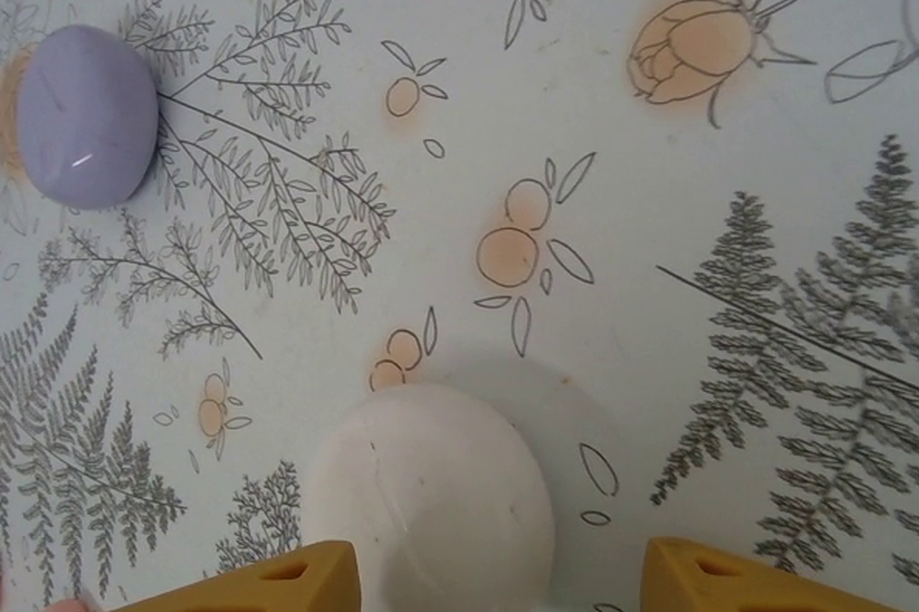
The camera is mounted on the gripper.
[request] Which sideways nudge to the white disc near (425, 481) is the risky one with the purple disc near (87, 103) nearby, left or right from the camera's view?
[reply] left
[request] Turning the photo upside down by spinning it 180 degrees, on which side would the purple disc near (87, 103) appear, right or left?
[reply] right
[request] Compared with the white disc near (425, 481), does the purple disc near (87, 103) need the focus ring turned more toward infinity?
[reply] yes
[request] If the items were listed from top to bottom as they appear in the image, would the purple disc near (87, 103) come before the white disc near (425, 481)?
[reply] yes
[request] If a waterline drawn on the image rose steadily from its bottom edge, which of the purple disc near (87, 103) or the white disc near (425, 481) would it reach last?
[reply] the purple disc
